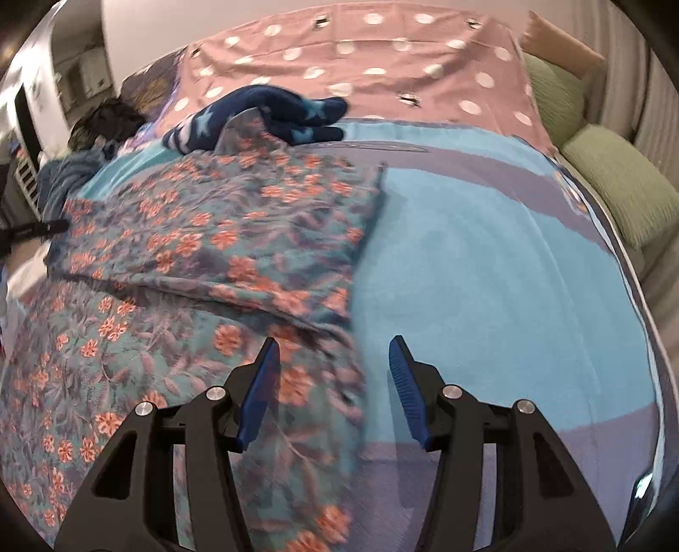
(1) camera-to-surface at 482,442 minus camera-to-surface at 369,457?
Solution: Depth difference is -1.7 inches.
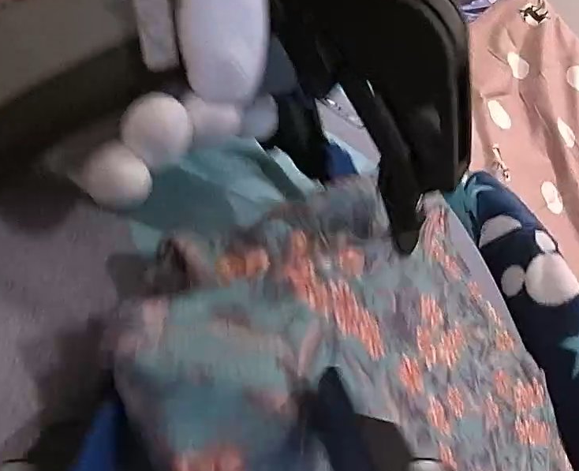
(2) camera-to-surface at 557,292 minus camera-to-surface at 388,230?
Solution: Depth difference is 7.4 inches.
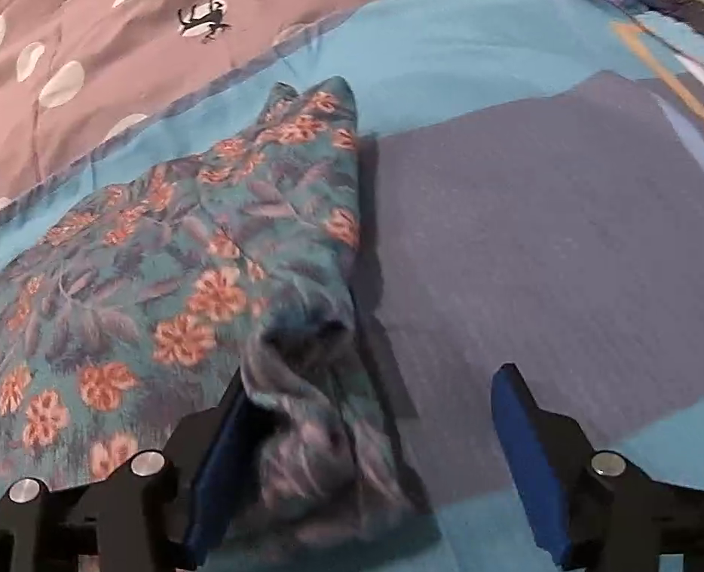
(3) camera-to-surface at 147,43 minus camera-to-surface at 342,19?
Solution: Depth difference is 4.0 inches.
